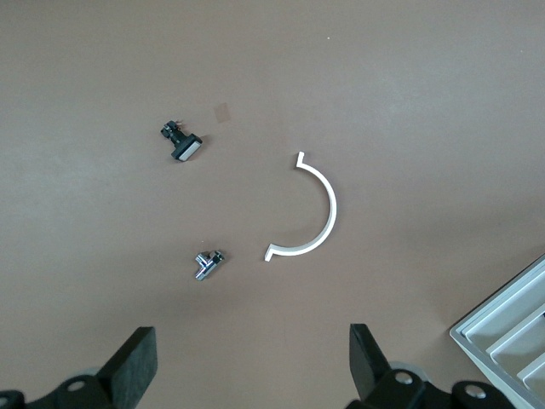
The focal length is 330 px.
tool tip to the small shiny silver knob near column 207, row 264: 417 millimeters
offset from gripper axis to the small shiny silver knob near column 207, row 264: left by 107 millimeters, down by 69 millimeters
